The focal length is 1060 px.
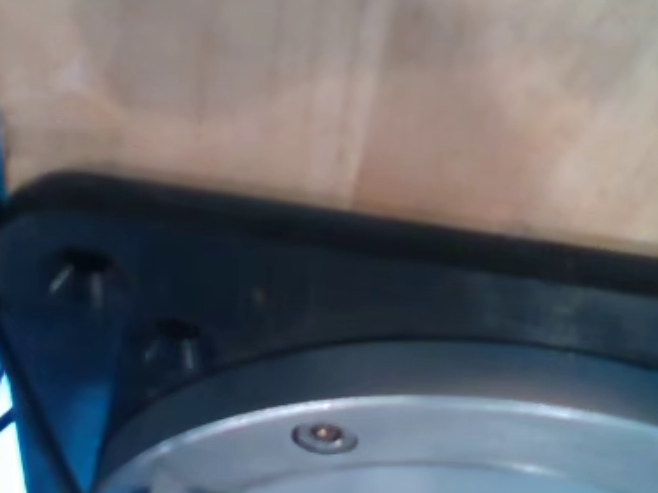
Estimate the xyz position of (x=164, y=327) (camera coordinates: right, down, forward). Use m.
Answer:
(-0.021, 0.010, 0.136)

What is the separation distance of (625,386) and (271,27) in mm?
62

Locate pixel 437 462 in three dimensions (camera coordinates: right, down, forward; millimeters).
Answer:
(14, 28, 140)

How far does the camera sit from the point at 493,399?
131 mm

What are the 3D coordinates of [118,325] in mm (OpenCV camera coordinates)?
(-27, 10, 137)

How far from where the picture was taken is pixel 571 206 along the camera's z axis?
0.121 m

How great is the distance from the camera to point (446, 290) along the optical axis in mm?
125

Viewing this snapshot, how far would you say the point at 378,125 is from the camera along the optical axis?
0.376 ft

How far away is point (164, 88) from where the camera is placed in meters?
0.113

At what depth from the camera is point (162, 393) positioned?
0.476ft

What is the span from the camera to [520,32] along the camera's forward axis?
0.105 m

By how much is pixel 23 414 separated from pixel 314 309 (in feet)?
0.128

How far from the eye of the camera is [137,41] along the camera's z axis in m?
0.109

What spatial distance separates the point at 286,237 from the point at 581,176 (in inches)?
1.29

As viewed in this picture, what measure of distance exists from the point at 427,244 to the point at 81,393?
0.187 feet

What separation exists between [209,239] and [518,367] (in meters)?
0.040

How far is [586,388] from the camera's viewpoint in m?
0.131

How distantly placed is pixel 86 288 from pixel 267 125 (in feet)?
0.111
